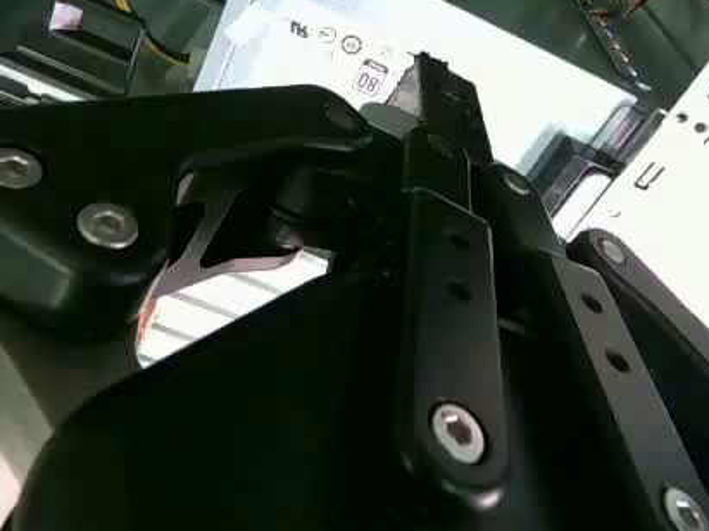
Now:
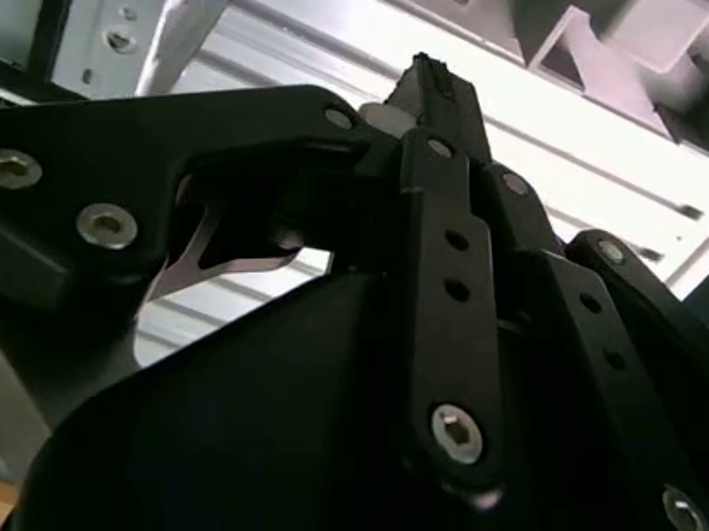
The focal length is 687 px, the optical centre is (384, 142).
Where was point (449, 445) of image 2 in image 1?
on the gripper
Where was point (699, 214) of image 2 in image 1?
out of view
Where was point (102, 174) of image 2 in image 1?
on the gripper
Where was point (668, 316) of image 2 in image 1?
on the gripper
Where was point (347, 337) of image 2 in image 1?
on the gripper
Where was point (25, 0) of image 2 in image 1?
hidden
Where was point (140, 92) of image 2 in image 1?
hidden
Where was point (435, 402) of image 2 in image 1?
on the gripper
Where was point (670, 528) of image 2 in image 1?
on the gripper
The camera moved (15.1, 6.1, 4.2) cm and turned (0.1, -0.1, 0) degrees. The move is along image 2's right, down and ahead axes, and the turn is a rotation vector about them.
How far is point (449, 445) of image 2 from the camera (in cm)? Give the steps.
In image 1: it moves with the camera, so can't triangulate
Estimated depth ≈ 6.4 cm
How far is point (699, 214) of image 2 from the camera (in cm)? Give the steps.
In image 1: out of view, so can't triangulate
Estimated depth ≈ 43.1 cm
